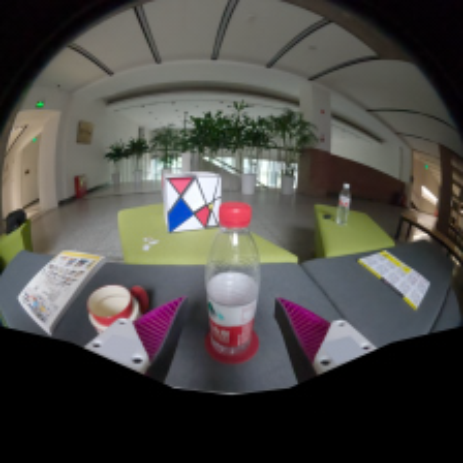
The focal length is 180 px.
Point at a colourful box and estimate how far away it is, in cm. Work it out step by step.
Position in the image: (191, 199)
Opposite edges: (164, 201), (220, 201)
Size in the image = 220 - 164 = 56 px
Actual size ≈ 21.3 cm
Distance from the camera = focal length · actual size / size in the image = 180 · 21.3 / 56 = 68.5 cm
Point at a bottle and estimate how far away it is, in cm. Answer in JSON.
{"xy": [234, 265], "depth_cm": 17.5}
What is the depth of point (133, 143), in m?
4.651
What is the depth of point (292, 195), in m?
3.999
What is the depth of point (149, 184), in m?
4.687
